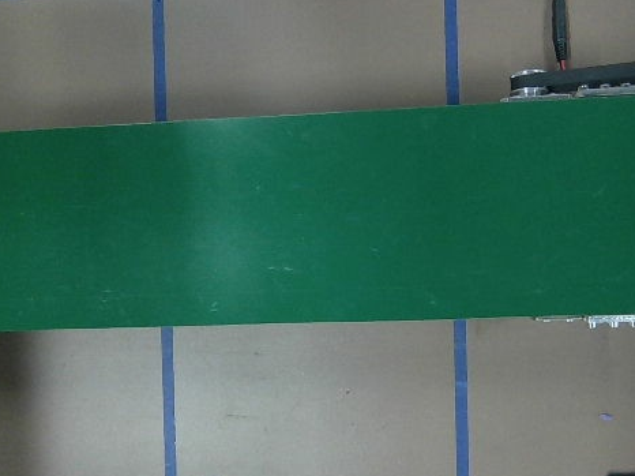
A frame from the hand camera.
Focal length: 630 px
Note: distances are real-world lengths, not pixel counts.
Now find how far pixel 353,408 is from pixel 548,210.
about 222 millimeters

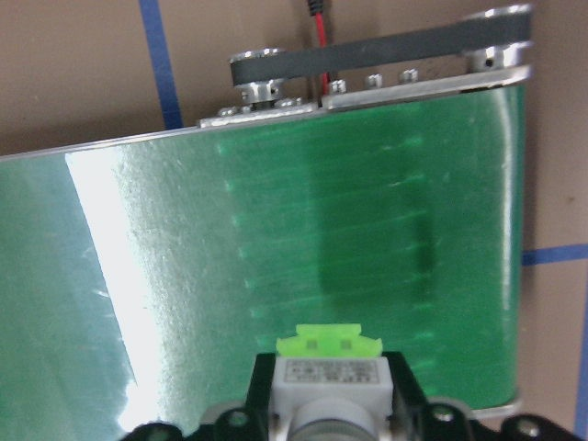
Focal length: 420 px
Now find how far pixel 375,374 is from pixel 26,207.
about 148 millimeters

